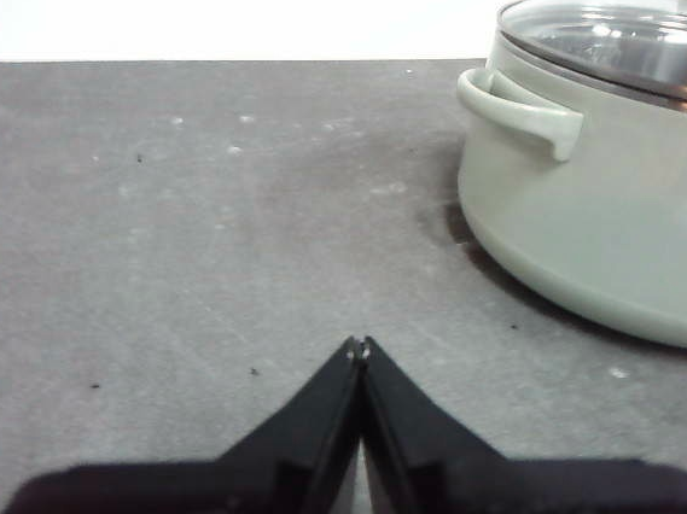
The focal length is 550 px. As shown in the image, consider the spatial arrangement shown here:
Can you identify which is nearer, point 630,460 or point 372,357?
point 372,357

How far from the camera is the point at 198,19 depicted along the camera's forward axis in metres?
0.673

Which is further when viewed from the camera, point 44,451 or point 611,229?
point 611,229

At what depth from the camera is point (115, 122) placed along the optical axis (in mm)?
513

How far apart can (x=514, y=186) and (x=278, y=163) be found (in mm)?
228

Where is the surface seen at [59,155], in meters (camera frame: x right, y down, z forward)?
(-0.230, -0.083, 0.452)

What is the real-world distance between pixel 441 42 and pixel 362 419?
73.6cm

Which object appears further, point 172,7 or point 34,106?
point 172,7

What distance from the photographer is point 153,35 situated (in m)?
0.673

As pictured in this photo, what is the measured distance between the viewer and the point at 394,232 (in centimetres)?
38.3

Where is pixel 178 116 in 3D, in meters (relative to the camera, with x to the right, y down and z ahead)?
(-0.160, -0.137, 0.536)

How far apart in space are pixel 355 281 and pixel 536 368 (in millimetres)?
115

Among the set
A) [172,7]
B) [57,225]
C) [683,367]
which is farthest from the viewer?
[172,7]

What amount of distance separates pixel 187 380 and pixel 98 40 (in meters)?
0.553

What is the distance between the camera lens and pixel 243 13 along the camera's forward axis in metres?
0.679

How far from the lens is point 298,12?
2.272 feet

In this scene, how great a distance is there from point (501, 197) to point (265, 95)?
0.366 m

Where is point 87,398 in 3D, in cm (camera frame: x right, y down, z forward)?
(-11.6, 6.4, 25.5)

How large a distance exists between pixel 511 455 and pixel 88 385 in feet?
0.640

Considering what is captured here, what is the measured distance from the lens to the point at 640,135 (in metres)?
0.233

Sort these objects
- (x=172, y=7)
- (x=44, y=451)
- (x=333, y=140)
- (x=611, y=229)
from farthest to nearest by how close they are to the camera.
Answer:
(x=172, y=7)
(x=333, y=140)
(x=611, y=229)
(x=44, y=451)

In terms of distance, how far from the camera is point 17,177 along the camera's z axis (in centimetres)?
41.7

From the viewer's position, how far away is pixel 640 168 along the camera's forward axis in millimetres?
238
